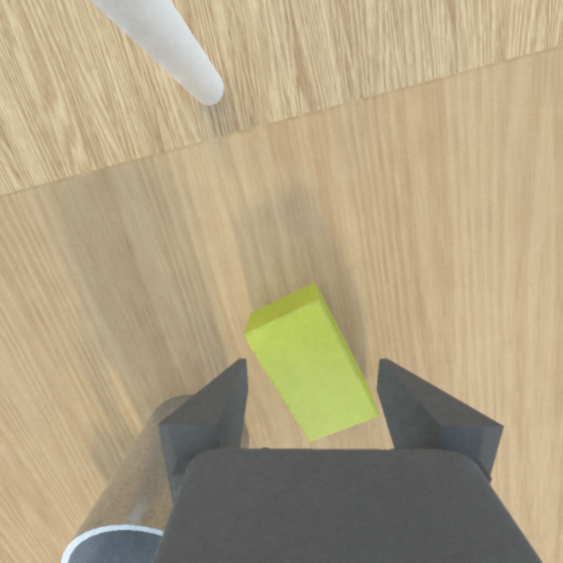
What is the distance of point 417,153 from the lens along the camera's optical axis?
15.4cm

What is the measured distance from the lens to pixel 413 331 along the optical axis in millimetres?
184

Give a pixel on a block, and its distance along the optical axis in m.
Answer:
(310, 363), 0.158 m

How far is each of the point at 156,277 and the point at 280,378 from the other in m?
0.098

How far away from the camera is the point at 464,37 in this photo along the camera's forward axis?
0.764 metres

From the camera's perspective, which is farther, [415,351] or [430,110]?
[415,351]

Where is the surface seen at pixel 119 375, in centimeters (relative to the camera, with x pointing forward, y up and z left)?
(20.4, -6.6, 11.4)

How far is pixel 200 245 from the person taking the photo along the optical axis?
17.4 cm

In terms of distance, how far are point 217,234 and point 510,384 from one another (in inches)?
8.42

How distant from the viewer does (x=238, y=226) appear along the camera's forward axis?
6.66 inches

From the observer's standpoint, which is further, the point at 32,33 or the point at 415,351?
the point at 32,33

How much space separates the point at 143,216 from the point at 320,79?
2.774ft

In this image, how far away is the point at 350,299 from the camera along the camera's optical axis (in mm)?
180

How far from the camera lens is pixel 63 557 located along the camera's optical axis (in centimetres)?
13.4

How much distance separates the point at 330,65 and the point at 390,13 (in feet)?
0.619

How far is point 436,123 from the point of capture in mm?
149

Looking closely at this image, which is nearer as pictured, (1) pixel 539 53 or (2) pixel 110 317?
(1) pixel 539 53

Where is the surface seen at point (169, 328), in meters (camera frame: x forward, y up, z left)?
(0.191, -0.031, 0.074)
